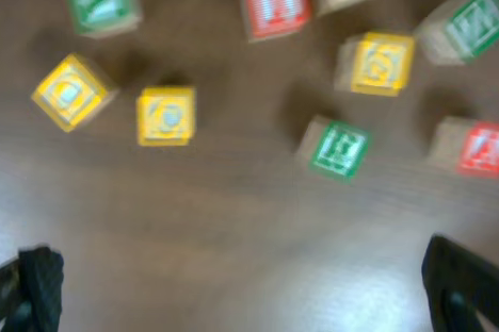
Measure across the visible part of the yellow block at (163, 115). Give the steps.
Real size ≈ 3.5 cm
Edges: (137, 115), (195, 115)
Apparent size = 195 − 137 = 58 px
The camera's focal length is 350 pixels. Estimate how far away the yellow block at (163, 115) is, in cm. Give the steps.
Distance from the camera = focal length × real size / apparent size = 350 × 3.5 / 58 = 21.1 cm
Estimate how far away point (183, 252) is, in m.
0.26
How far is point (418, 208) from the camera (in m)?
0.26
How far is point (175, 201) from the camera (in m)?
0.25
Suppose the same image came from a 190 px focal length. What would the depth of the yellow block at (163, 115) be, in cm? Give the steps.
Distance from the camera = focal length × real size / apparent size = 190 × 3.5 / 58 = 11.5 cm
